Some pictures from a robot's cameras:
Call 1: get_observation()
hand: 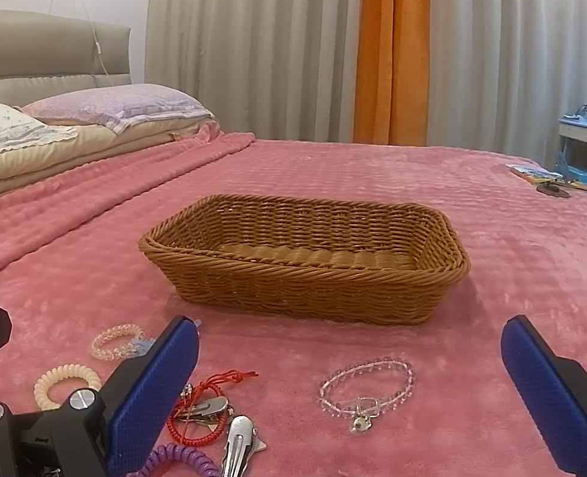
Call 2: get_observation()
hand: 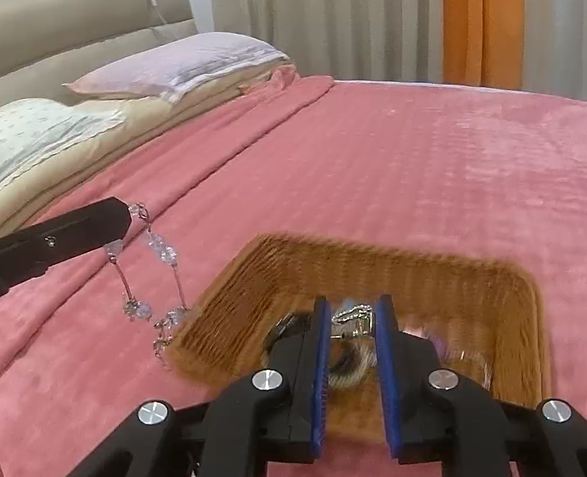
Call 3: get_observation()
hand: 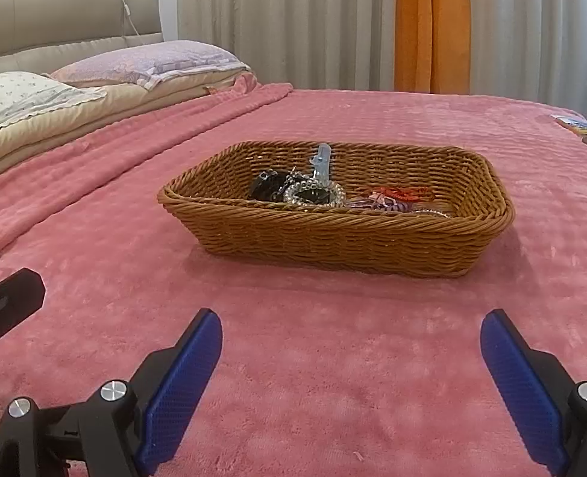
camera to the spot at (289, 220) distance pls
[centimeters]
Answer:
25.8 cm from the camera.
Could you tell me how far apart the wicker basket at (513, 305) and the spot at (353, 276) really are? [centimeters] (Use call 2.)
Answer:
I'd say 15.9 cm.
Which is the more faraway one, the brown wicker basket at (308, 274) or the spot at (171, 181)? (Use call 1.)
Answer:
Probably the spot at (171, 181).
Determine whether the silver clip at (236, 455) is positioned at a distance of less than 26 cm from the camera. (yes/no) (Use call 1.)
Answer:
yes
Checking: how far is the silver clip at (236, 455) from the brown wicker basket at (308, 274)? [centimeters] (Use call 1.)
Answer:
Close to 14.1 cm.
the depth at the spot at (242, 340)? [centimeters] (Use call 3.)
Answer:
23.3 cm.
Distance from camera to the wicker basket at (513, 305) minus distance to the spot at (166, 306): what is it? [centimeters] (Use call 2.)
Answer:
Approximately -12.8 cm.
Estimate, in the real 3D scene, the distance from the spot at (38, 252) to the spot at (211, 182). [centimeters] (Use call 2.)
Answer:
It comes to 57.0 cm.
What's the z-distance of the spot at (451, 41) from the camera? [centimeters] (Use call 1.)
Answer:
It's roughly 175.2 cm from the lens.
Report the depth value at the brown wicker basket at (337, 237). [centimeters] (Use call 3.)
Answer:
It's roughly 26.9 cm from the lens.
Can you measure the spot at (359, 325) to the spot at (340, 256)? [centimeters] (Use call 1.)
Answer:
Best guess: 12.3 cm.
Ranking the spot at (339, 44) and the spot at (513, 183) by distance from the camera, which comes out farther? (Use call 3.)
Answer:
Farther: the spot at (339, 44)
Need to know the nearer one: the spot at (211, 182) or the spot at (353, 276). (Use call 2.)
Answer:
The spot at (353, 276) is closer to the camera.
